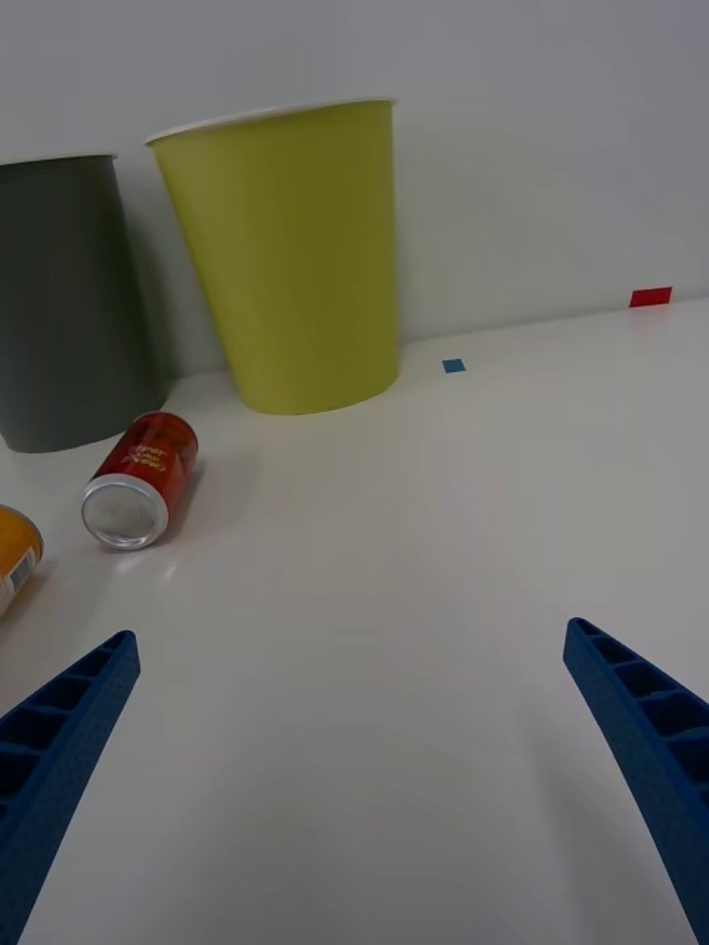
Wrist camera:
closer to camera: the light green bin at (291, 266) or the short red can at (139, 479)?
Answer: the short red can
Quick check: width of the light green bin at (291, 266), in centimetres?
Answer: 16.8 cm
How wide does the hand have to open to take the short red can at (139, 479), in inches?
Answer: 2.1 in
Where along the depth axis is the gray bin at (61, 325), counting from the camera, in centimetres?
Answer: 47.8 cm
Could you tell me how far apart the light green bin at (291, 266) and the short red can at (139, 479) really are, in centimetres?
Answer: 21.1 cm
